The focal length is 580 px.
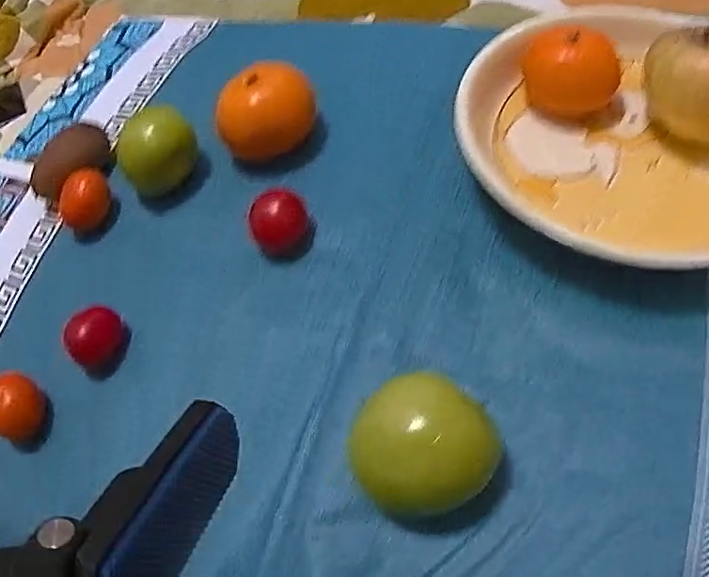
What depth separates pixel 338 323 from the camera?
0.272 metres

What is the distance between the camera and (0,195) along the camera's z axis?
1.285 ft

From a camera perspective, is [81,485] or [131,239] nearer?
[81,485]

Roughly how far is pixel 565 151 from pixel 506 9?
488 mm

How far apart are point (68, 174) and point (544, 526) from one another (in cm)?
34.0

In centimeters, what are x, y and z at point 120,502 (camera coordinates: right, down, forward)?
(-3.8, 3.3, 8.2)

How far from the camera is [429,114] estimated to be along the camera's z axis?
334 millimetres

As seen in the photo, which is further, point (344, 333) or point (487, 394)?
point (344, 333)

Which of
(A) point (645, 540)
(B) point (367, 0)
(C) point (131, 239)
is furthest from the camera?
(B) point (367, 0)

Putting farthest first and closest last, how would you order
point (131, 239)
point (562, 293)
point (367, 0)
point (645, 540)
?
point (367, 0)
point (131, 239)
point (562, 293)
point (645, 540)

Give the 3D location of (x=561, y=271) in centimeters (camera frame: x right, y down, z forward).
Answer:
(9.7, -0.7, 26.0)

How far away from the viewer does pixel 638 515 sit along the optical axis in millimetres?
195

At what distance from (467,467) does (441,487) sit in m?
0.011

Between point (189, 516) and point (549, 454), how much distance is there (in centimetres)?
16.6

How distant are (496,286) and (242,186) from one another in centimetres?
16.2

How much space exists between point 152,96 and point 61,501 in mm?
294

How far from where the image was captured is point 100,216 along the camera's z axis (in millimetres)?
333

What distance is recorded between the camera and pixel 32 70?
0.893 m

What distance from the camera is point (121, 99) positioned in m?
0.417

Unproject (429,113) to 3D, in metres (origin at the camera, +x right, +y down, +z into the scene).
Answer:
(0.043, -0.105, 0.335)

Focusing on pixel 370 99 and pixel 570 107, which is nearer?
pixel 570 107

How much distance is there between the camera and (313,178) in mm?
325

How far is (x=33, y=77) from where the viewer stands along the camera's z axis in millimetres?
877
